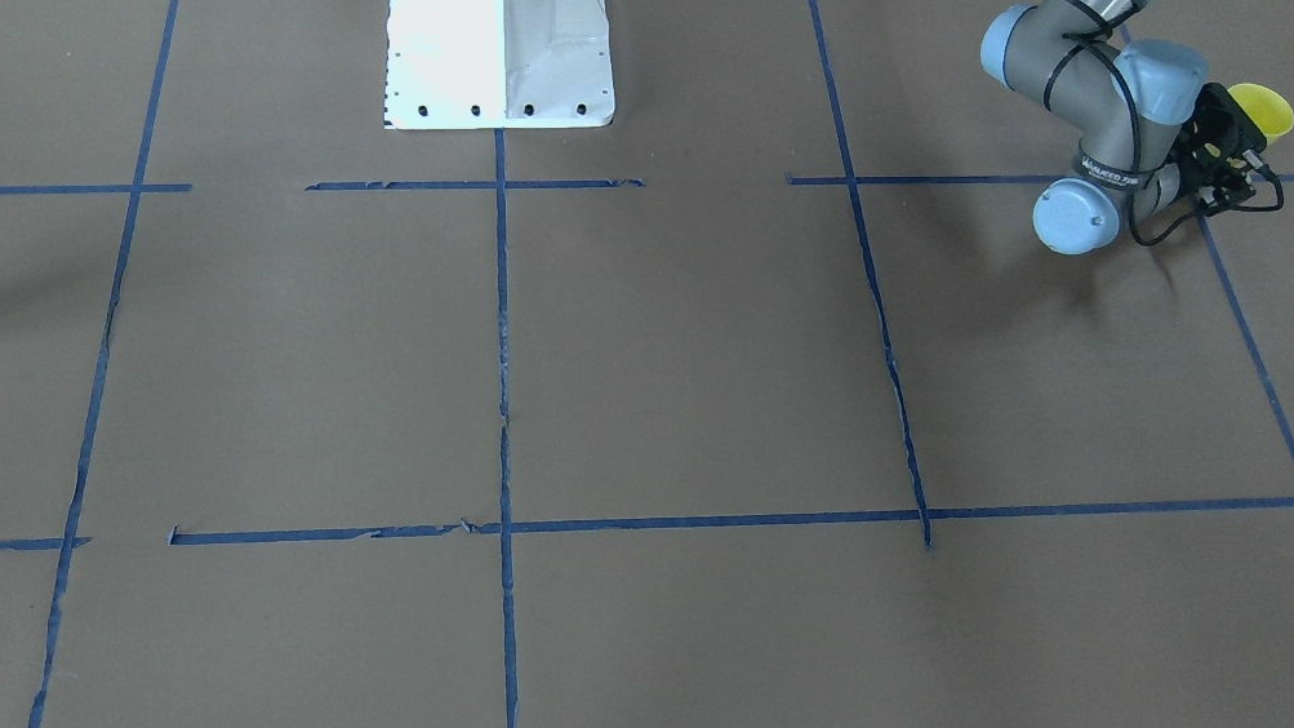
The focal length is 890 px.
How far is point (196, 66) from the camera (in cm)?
105.1
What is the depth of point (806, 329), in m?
0.937
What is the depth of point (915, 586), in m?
0.834
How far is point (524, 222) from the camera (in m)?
0.975
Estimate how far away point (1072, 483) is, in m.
0.881
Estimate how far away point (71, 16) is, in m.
1.075
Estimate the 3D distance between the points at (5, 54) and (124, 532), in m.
0.636
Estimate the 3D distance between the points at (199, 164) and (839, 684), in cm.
85.5
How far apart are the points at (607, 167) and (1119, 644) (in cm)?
70.2
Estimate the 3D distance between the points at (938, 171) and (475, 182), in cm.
53.4
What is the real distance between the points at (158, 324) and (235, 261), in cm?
10.1
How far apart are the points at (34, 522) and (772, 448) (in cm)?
69.9
